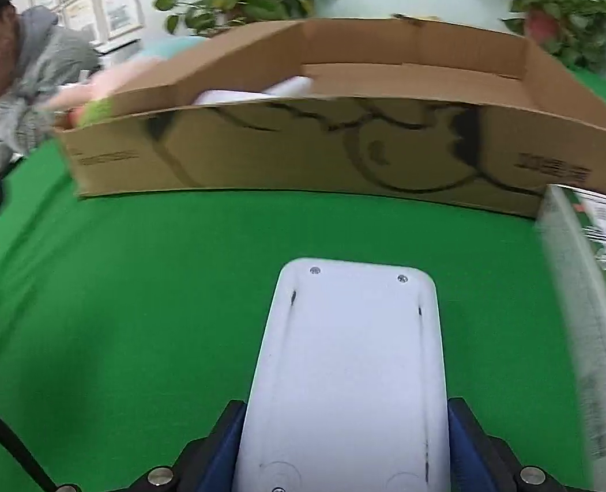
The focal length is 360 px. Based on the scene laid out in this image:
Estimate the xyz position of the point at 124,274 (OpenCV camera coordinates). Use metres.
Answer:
(-0.114, 0.013, 0.207)

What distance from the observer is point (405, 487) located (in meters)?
0.079

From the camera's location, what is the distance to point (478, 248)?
0.185 metres

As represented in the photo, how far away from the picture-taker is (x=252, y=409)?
100 mm

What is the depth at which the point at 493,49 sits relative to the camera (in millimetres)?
395

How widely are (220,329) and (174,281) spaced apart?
0.049 m

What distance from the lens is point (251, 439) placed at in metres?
0.092

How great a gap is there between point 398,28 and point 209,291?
0.448 m

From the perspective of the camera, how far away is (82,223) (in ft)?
0.863

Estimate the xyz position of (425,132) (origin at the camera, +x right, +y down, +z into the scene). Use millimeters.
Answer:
(65, -65, 183)

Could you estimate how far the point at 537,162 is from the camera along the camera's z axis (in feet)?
0.559

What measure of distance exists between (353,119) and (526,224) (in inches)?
4.98

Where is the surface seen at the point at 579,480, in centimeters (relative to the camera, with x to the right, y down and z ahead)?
(11.0, 8.9, 8.6)

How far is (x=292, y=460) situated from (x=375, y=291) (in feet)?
0.231

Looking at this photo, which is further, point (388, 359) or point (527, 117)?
point (527, 117)

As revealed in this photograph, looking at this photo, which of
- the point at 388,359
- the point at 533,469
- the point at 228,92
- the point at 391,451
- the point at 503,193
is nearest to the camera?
the point at 533,469

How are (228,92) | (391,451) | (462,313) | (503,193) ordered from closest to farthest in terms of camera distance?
1. (391,451)
2. (462,313)
3. (503,193)
4. (228,92)

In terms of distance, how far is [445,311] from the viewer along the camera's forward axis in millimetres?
157

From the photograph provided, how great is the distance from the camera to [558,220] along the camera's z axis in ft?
0.520

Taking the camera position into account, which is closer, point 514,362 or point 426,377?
point 426,377

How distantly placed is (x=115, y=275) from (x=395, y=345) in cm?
18.0

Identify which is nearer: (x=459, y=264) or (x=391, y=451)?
(x=391, y=451)

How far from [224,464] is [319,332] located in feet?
0.183
